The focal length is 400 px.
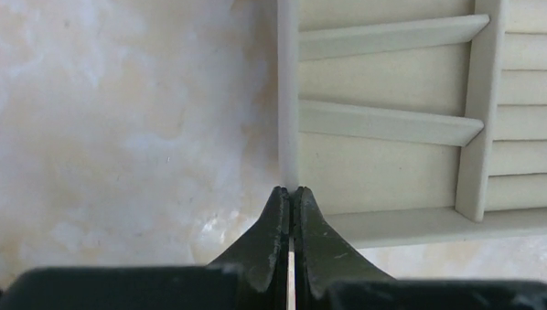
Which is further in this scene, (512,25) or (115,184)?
(115,184)

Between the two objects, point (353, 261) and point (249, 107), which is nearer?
point (353, 261)

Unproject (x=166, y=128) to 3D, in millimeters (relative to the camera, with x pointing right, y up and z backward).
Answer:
(-53, 13, -202)

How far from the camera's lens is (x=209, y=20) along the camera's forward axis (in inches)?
7.49

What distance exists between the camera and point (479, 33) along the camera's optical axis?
0.505ft

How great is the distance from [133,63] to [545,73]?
189mm

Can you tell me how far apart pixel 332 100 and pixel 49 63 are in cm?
14.1

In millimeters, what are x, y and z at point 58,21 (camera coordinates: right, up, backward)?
(-103, 64, -193)

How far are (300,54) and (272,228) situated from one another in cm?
7.6

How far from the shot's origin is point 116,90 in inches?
7.82

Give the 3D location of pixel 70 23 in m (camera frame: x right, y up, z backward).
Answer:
(-0.097, 0.063, -0.193)

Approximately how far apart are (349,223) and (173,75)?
110 millimetres

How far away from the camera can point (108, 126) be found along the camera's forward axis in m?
0.20

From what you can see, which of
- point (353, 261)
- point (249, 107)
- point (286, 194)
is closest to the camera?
point (353, 261)

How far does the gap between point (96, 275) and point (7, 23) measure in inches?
8.22

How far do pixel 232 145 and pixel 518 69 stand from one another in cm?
13.5

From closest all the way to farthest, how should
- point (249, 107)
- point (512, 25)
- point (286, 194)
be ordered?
point (286, 194) → point (512, 25) → point (249, 107)

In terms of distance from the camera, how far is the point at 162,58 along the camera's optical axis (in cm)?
19.5

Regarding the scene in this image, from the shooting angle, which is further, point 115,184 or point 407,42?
point 115,184

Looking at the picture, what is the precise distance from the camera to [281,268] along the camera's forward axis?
0.267ft

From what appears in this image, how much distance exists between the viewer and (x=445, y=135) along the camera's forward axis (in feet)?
0.53

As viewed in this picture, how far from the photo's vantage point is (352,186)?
0.17m

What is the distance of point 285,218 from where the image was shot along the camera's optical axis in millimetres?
112
